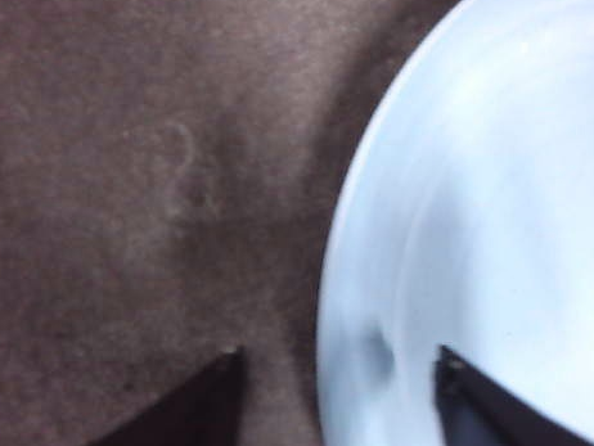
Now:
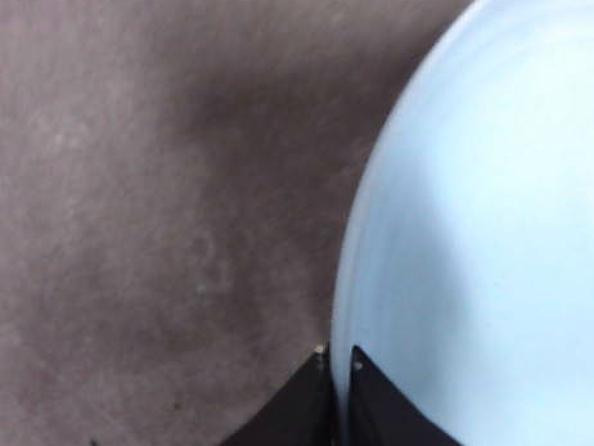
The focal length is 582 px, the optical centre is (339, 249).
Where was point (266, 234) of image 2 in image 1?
[246, 140]
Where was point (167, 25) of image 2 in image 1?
out of view
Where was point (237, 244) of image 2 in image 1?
[200, 150]
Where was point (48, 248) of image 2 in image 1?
out of view
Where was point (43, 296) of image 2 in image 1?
out of view
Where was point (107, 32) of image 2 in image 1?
out of view
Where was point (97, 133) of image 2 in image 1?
out of view
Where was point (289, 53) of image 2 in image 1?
out of view
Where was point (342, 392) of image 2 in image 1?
on the gripper
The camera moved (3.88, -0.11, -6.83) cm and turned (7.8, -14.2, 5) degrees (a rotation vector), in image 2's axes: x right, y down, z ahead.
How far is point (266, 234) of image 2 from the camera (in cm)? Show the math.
Match in image 1: (246, 140)
Lens distortion: small
With the camera's turn undone = (246, 140) rotated by (-7.8, 14.2, -5) degrees = (386, 223)
Disparity in x = 386 - 266 = 120 px
Pixels from centre = 386 - 339 = 47 px
Depth = (focal length · move right - pixels from centre · move ahead) / disparity = (582 · 3.88 - 47 · (-6.83)) / 120 = (2258.16 - (-321.01)) / 120 = 2579.17 / 120 = 21.5 cm
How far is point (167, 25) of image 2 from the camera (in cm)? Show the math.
Match in image 1: out of view, so can't triangulate
Depth ≈ 23.3 cm
